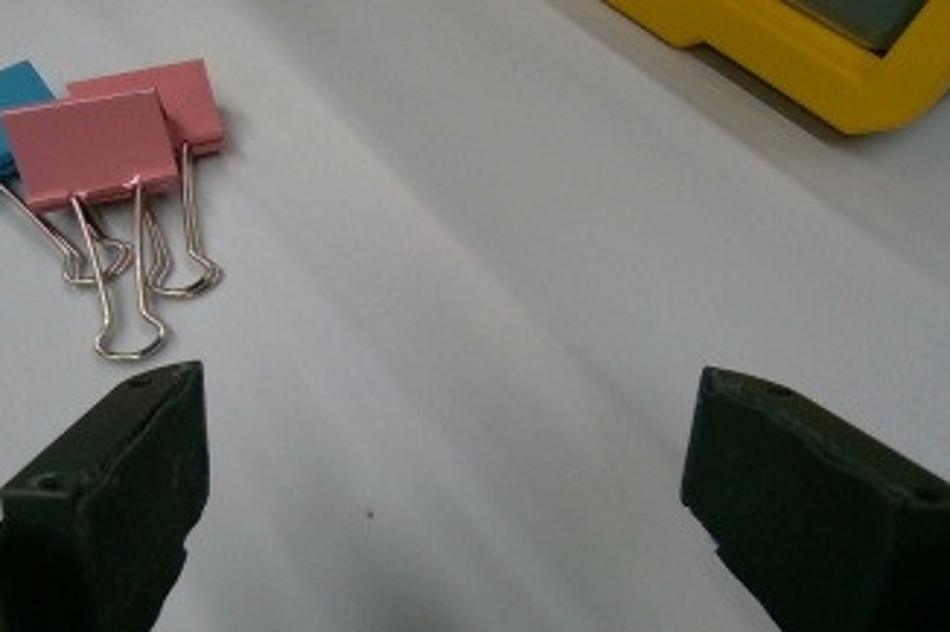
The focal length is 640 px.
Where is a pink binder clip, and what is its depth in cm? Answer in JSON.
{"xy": [91, 144], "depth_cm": 17.5}
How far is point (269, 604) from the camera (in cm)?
13.5
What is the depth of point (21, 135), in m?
0.170
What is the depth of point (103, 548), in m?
0.061
